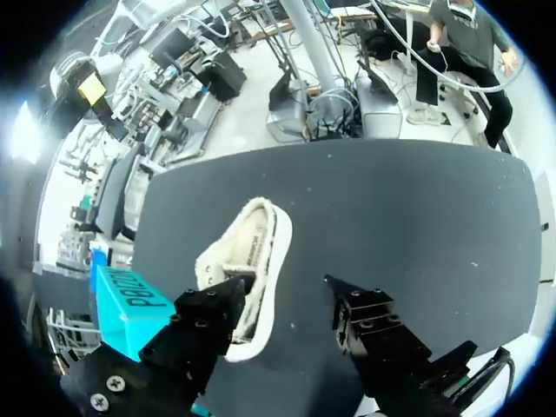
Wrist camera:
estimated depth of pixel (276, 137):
43.7 inches
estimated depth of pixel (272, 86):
64.4 inches
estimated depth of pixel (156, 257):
16.9 inches
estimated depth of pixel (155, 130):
91.7 inches
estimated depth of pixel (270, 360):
9.3 inches
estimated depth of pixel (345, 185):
10.7 inches
